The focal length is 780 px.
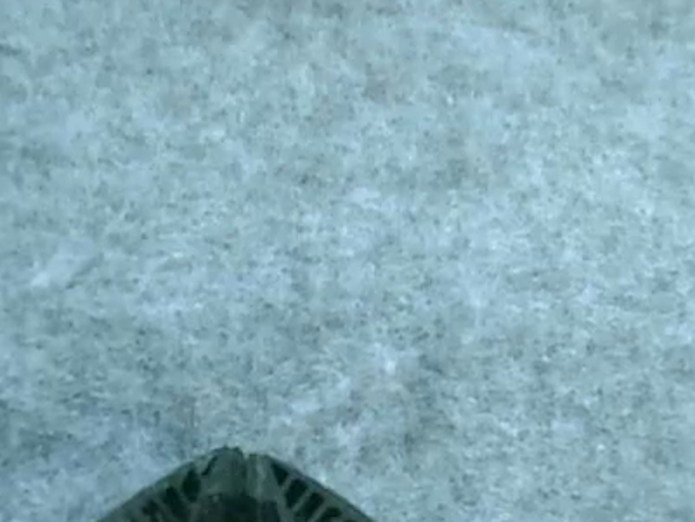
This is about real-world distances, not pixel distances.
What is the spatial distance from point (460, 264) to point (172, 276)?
0.059 metres

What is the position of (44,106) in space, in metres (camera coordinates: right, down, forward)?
(-0.059, -0.030, 0.152)

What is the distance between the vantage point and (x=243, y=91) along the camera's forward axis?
16.4 centimetres

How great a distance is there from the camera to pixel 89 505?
0.431 ft

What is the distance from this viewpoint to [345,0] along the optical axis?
6.98 inches

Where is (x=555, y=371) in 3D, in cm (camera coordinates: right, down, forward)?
(4.3, 2.3, 16.2)

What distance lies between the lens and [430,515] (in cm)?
14.7

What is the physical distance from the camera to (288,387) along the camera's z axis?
0.482ft

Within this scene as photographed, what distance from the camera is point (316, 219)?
0.159m

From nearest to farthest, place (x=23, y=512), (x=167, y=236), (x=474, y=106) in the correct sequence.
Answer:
(x=23, y=512)
(x=167, y=236)
(x=474, y=106)

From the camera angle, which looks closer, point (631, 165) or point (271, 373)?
point (271, 373)

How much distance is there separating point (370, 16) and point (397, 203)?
0.044 meters

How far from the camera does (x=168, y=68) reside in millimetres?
161

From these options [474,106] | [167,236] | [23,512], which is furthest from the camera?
[474,106]

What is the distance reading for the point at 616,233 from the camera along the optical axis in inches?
6.95

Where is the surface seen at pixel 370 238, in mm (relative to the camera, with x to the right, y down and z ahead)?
(5, -5, 161)

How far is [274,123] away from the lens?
0.536 feet

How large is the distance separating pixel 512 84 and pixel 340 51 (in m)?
0.040

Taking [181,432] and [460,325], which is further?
[460,325]

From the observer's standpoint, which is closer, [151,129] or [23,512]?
[23,512]

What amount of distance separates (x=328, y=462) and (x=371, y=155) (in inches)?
2.54
